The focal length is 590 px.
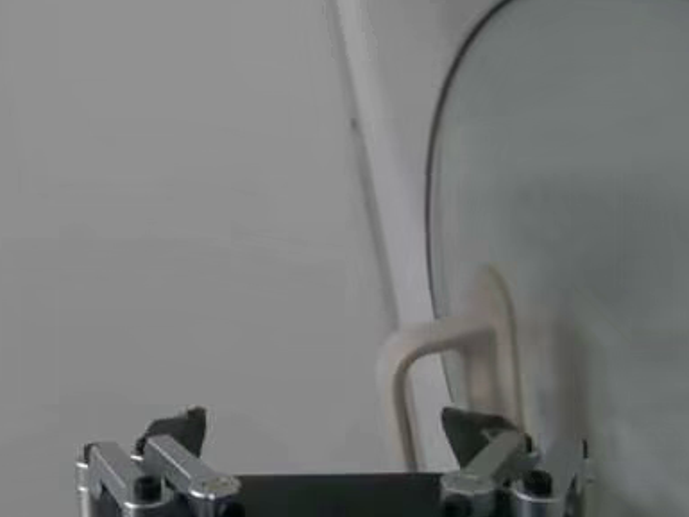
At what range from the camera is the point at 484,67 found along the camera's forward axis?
0.765ft

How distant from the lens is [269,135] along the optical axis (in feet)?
1.516

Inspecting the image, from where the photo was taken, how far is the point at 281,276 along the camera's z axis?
0.473m

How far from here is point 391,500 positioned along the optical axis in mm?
161

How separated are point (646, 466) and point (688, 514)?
0.67 inches

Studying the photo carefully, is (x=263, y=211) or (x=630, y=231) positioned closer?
(x=630, y=231)

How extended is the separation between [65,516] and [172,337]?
0.586ft

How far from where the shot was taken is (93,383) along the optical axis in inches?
18.03

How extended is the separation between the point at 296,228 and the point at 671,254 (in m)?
0.339

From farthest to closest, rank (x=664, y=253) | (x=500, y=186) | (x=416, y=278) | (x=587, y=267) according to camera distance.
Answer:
(x=416, y=278) > (x=500, y=186) > (x=587, y=267) > (x=664, y=253)

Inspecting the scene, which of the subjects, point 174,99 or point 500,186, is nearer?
point 500,186

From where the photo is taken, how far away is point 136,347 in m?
0.461

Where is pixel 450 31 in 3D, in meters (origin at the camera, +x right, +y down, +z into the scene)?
(0.044, -0.097, 0.259)

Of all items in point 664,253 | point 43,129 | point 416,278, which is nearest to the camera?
point 664,253

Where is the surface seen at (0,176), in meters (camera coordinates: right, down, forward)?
(-0.266, -0.064, 0.435)

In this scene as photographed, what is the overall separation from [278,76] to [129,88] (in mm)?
115

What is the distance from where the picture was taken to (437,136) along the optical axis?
0.296m

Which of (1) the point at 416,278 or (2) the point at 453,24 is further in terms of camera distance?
(1) the point at 416,278

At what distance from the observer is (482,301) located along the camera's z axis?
0.291 metres

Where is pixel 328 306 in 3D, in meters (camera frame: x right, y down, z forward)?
(-0.014, 0.040, 0.480)

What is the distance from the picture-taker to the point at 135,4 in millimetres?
441

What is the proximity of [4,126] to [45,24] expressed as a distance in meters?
0.083

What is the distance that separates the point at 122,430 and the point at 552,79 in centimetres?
41.7
